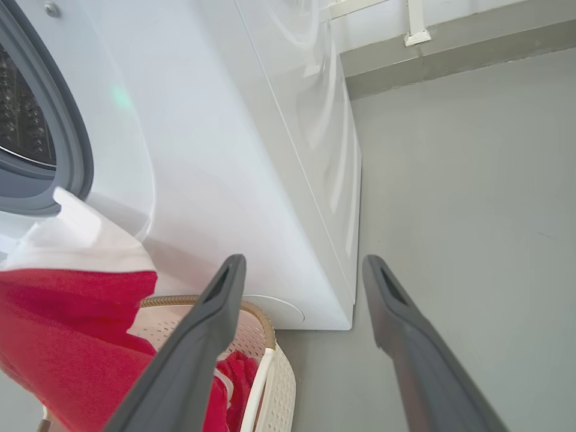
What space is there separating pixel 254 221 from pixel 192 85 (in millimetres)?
122

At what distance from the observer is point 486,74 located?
32.17 inches

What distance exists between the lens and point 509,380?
1.030ft

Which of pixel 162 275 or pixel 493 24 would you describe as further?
pixel 493 24

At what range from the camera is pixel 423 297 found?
42.7cm

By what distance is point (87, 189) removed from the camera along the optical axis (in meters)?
0.32

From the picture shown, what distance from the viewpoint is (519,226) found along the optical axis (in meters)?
0.45

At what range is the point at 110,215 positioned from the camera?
0.34 meters

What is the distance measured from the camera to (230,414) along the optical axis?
0.35m

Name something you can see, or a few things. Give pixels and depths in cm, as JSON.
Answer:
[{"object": "basket", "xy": [270, 372], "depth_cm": 29.2}]

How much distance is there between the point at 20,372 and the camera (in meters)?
0.21

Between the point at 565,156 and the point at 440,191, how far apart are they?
0.717 feet

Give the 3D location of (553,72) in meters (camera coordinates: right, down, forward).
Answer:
(0.643, -0.348, 0.708)

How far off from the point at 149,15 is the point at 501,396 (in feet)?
1.52

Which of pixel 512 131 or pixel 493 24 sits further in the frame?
pixel 493 24

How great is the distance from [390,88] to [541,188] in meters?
0.58

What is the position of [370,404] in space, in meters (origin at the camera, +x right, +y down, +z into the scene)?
(0.103, 0.234, 0.350)

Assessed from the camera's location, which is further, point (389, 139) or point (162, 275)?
point (389, 139)
